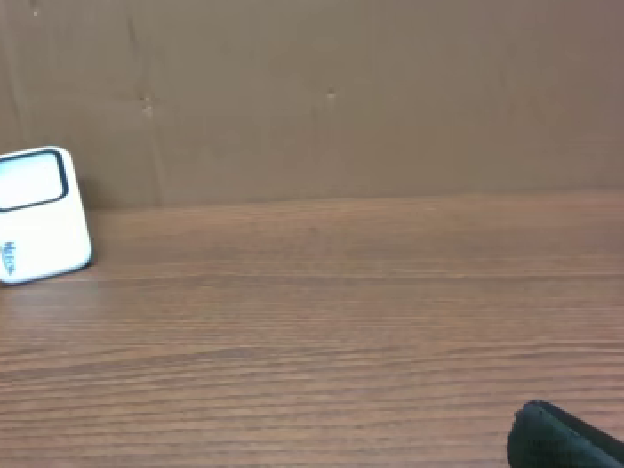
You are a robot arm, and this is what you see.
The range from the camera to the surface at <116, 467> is 31.8 centimetres.
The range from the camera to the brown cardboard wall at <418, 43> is 56.2 centimetres.
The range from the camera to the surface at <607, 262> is 49.7 centimetres.
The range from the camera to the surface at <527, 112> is 59.3 centimetres.
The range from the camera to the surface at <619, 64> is 57.1 centimetres.
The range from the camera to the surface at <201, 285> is 48.5 centimetres.
